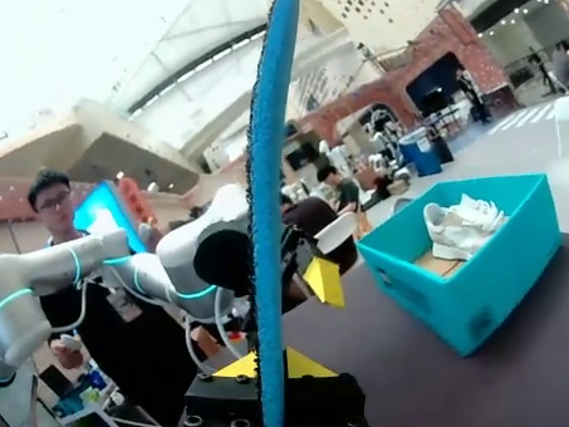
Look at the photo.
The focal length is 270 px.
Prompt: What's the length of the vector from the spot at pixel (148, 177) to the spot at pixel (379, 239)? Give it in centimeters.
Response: 739.1 centimeters.

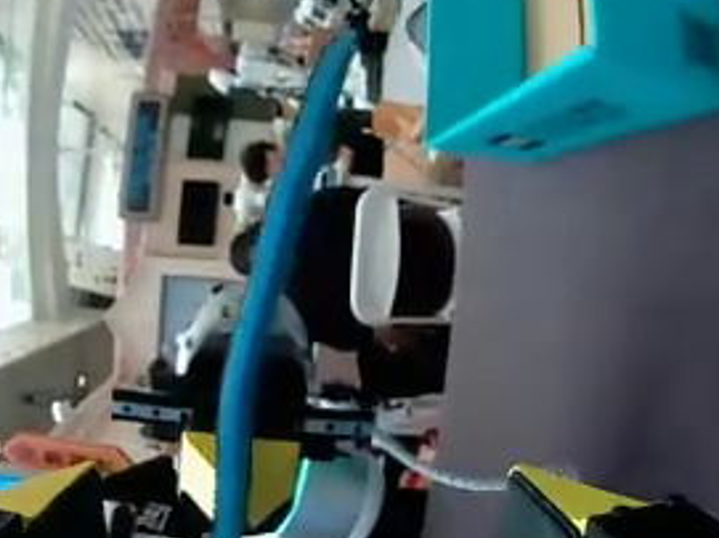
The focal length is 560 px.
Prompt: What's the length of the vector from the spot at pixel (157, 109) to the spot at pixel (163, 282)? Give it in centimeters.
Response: 226.9 centimeters.

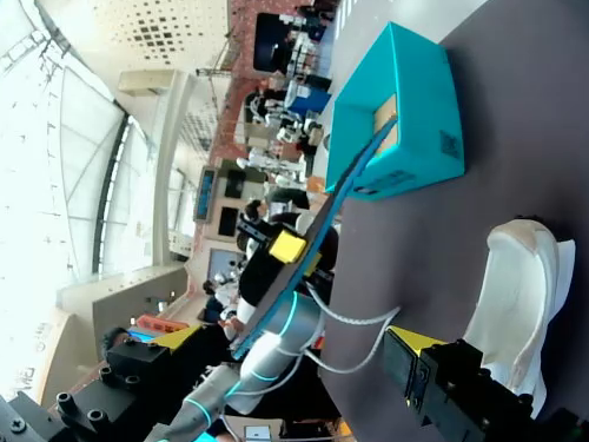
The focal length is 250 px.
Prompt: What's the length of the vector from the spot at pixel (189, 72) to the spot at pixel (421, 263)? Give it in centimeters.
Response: 732.1 centimeters.

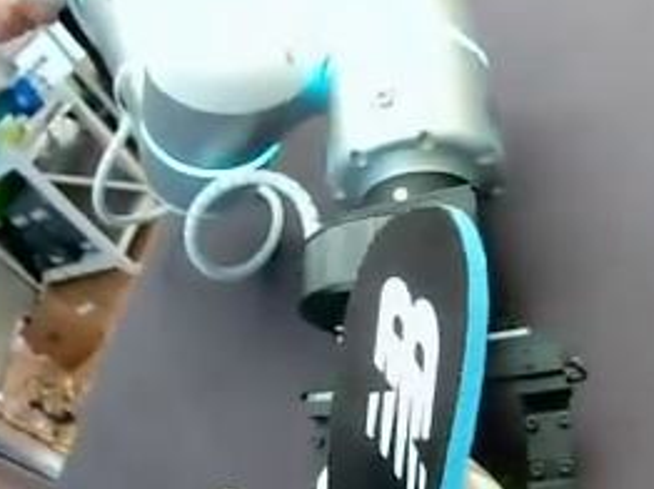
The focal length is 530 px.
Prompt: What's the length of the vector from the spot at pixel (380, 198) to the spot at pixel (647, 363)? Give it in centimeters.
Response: 16.5 centimeters.

